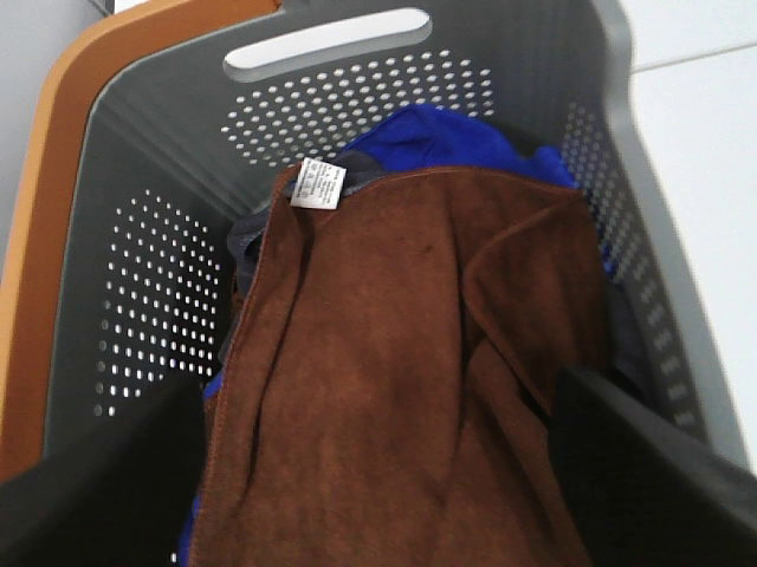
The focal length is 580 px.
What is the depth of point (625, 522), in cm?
9.1
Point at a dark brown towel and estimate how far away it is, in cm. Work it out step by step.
Pixel: (402, 390)
Opposite edges: (226, 366), (607, 366)
Size in the image = 607 - 226 = 381 px
True size ≈ 18.5 cm
Distance from the camera = focal length * true size / size in the image = 580 * 18.5 / 381 = 28.2 cm
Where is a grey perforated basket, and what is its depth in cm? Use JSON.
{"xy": [154, 295], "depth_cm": 33.1}
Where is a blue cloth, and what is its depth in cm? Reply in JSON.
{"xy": [426, 136], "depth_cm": 37.2}
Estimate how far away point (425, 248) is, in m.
0.311
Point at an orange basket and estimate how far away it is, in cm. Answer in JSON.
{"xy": [47, 236], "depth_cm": 26.7}
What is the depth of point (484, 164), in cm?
36.3
